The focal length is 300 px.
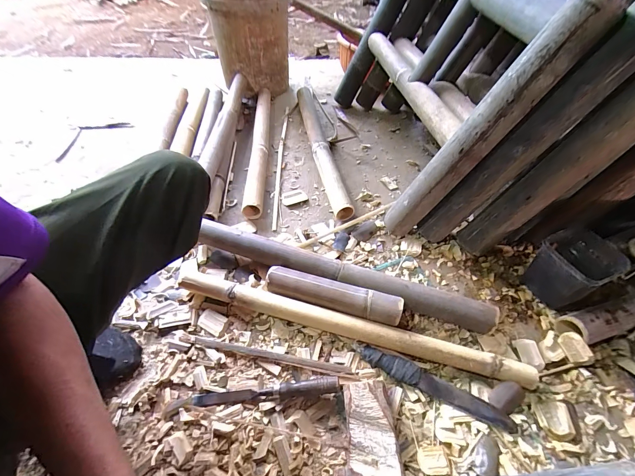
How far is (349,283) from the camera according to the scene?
0.601 meters

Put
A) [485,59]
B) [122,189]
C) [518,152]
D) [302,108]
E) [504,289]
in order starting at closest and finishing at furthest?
1. [122,189]
2. [518,152]
3. [504,289]
4. [485,59]
5. [302,108]

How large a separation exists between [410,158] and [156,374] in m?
0.848

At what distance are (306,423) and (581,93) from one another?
2.200 feet

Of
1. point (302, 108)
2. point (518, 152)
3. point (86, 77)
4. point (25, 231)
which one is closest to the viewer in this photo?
point (25, 231)

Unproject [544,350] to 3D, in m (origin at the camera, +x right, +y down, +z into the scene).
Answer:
(0.419, 0.208, 0.561)

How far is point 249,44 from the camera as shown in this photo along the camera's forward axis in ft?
3.333

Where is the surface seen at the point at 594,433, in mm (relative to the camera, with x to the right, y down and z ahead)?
(440, 311, 482)

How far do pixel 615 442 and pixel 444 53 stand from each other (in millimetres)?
803

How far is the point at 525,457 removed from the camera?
0.461m

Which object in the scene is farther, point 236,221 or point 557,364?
point 236,221

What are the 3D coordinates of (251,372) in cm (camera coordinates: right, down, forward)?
(-11.7, 23.8, 53.8)

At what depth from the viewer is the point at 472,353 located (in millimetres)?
523

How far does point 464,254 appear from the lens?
0.697 metres

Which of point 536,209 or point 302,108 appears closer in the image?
point 536,209

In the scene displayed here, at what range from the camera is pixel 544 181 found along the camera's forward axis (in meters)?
0.556

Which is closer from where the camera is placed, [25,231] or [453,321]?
[25,231]

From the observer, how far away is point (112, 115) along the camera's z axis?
105.2 cm

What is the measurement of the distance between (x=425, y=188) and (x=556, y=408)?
0.439m

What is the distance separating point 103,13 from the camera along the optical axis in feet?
6.780

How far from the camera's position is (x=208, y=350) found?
555mm

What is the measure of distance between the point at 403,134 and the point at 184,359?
35.49 inches

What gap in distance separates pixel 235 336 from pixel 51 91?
4.436 ft
